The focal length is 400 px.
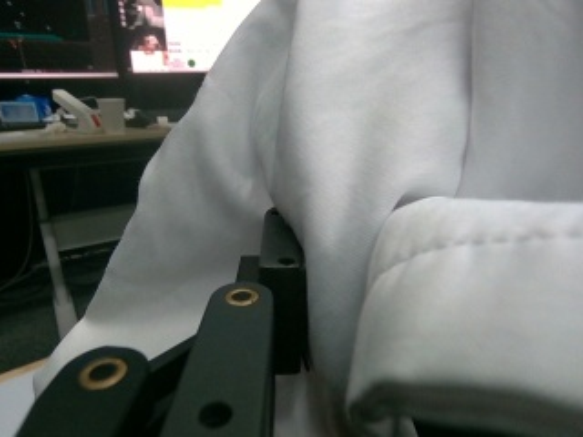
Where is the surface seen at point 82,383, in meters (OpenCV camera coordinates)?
(-0.030, 0.024, 0.056)

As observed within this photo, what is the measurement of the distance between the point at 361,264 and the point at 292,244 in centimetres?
1.7

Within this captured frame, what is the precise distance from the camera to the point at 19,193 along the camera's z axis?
4.509 ft

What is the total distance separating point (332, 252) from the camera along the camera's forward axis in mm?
87

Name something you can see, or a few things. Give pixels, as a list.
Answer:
- white cloth (445, 182)

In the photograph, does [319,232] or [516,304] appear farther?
[319,232]

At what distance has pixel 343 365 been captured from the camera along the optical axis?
0.281 feet

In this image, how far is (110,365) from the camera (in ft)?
0.20

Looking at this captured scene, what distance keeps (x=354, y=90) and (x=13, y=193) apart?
1.61 meters

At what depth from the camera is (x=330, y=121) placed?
0.10 metres

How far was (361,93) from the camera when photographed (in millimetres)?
99

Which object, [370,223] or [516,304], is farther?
[370,223]

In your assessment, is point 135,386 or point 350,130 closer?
point 135,386

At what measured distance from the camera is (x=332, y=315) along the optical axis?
8.6 cm

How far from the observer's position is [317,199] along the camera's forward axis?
9.0 centimetres

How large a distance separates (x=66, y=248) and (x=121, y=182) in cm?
32.2

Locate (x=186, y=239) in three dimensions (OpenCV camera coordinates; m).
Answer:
(-0.040, 0.008, 0.151)
